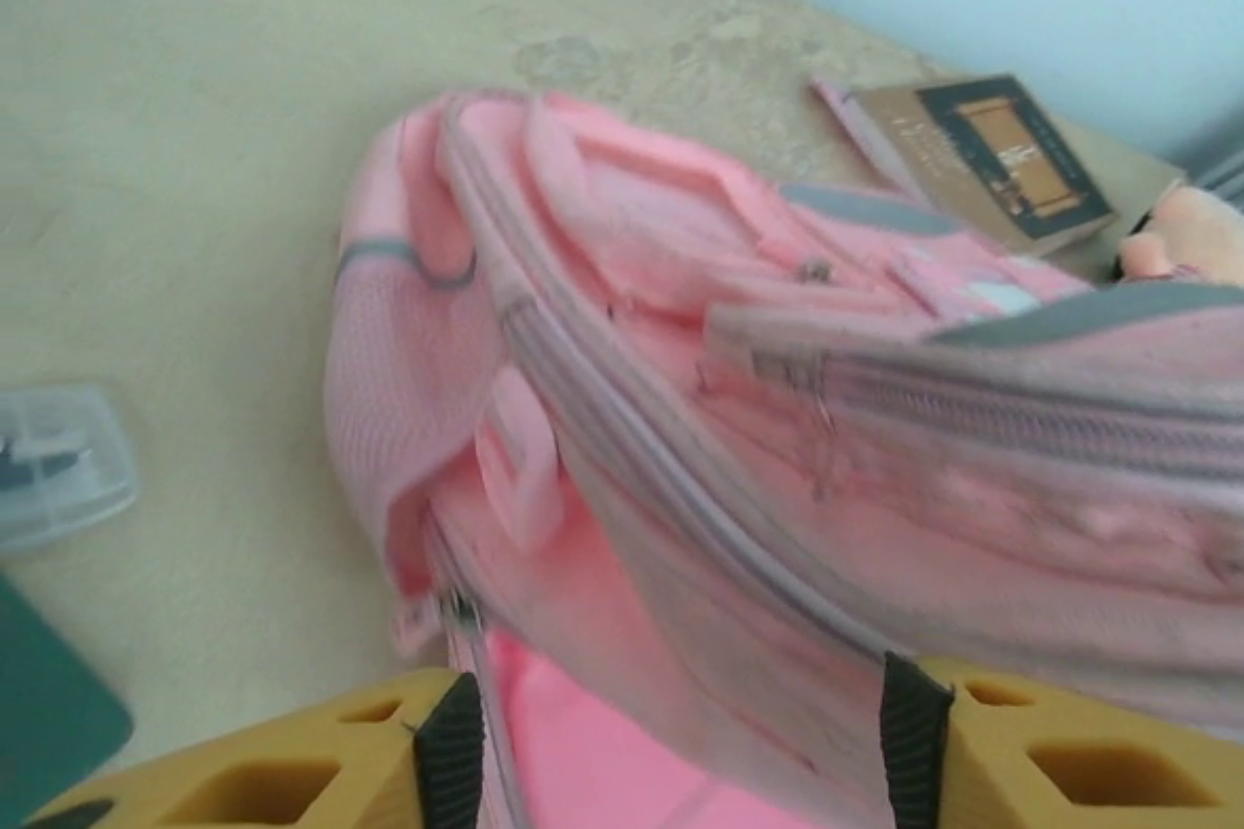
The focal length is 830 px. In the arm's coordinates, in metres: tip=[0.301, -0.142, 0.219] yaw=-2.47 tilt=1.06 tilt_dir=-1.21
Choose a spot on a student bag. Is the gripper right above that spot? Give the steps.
Student bag: pixel (847, 445)
Where the gripper would land: (344, 801)
Gap right in the picture ≈ 0.051 m
Gap up in the picture ≈ 0.055 m
Picture right, in the arm's axes = (cos(yaw), sin(yaw)) = (cos(-2.47), sin(-2.47)) = (-0.783, -0.622)
Picture up, in the arm's axes = (-sin(yaw), cos(yaw)) = (0.622, -0.783)
Move = gap right × picture right + gap up × picture up = 0.051 × (-0.783, -0.622) + 0.055 × (0.622, -0.783) = (-0.006, -0.075) m
New position = tip + move = (0.301, -0.142) + (-0.006, -0.075) = (0.295, -0.217) m
Distance to move = √((-0.006)² + (-0.075)²) = 0.075 m
Lined up (within 0.02 m)? 0.075 ≥ 0.02, so no
